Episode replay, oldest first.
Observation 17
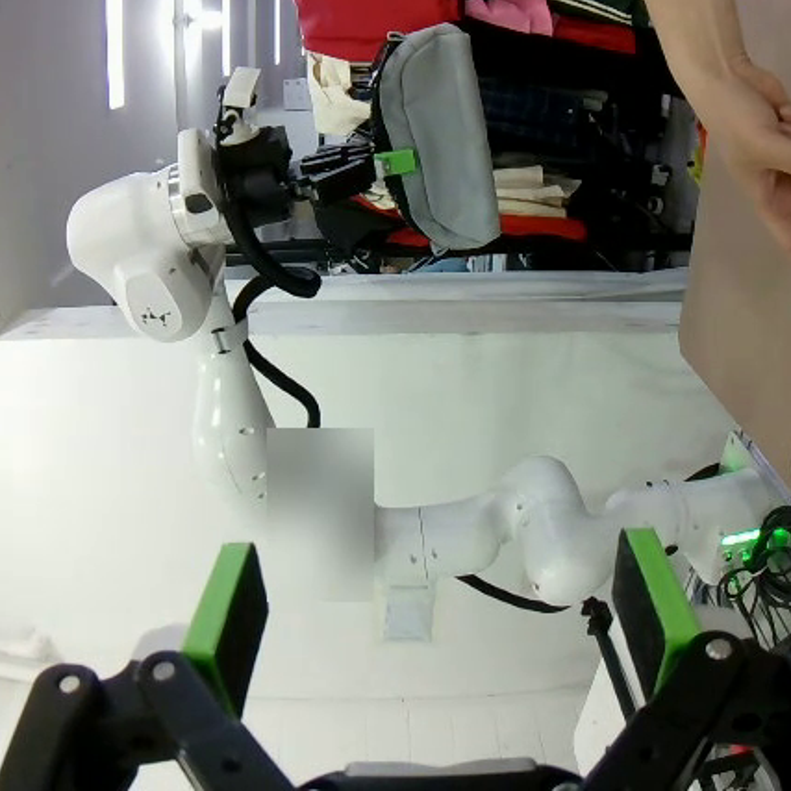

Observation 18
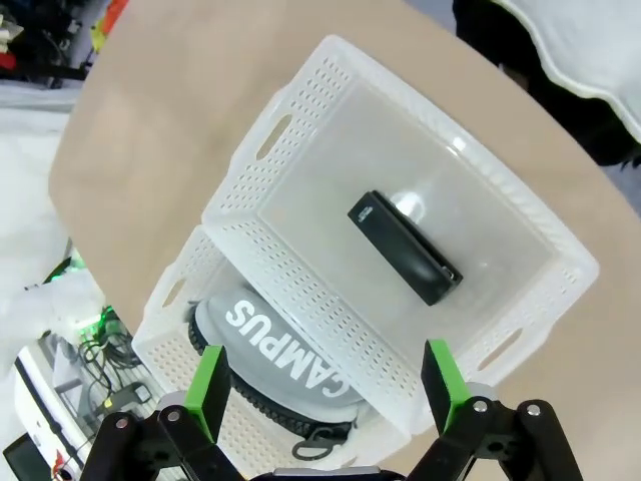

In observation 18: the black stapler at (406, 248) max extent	11 cm
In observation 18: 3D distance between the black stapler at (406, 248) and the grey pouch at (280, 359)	17 cm
